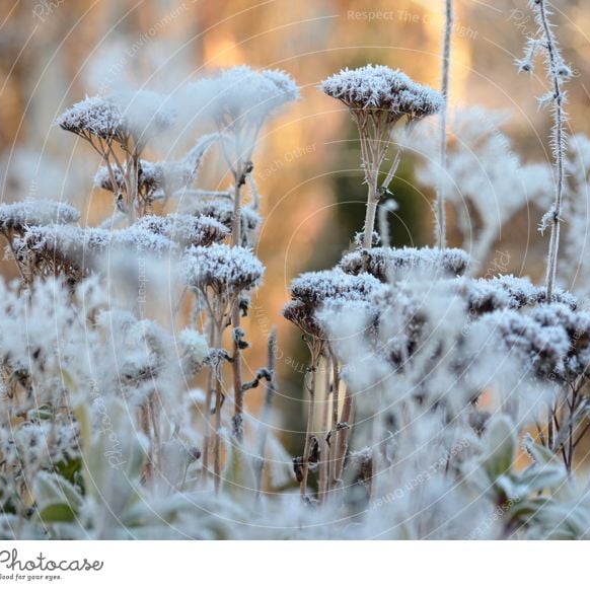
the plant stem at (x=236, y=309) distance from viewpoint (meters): 0.718
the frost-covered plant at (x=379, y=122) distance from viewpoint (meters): 0.725
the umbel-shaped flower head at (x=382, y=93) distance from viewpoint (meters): 0.703
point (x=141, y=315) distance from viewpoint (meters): 0.724
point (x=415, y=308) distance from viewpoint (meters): 0.662
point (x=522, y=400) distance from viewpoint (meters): 0.720
